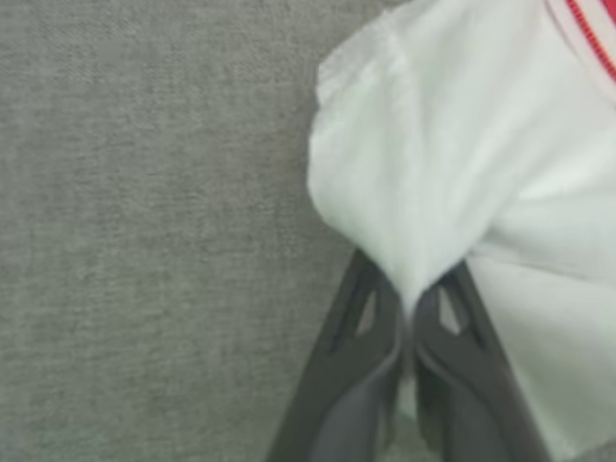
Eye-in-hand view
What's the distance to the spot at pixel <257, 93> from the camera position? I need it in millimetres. 155 mm
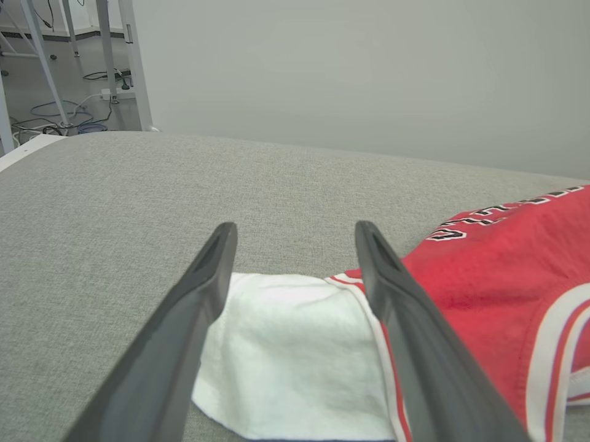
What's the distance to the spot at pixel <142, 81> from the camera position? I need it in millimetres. 620 mm
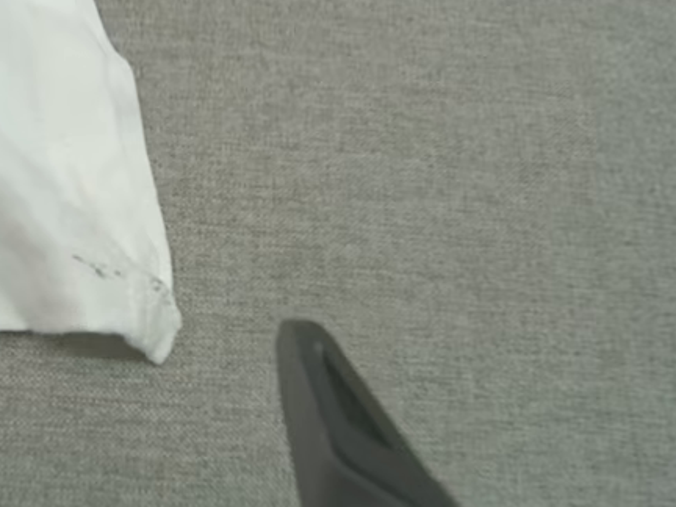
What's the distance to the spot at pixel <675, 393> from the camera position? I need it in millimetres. 195 mm
